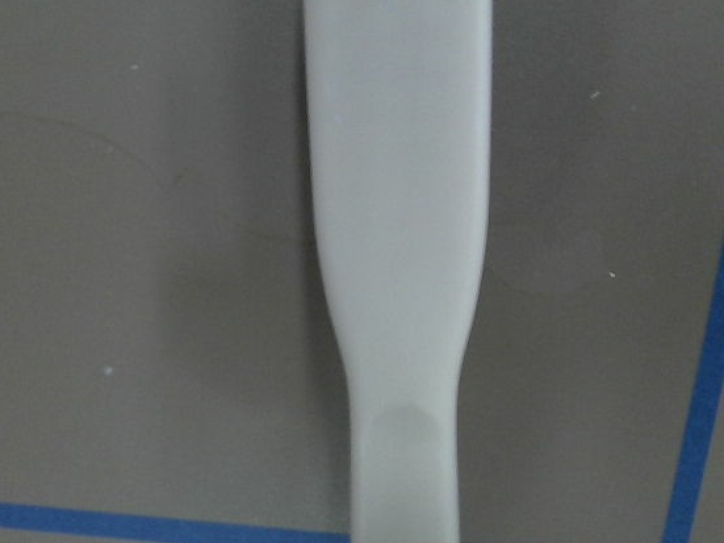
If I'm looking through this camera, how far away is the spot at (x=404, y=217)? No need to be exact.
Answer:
143 mm
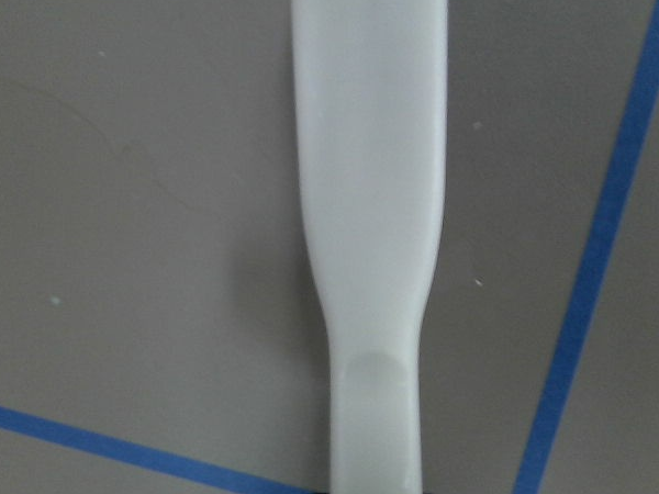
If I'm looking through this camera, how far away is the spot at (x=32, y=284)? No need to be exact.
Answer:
219 mm
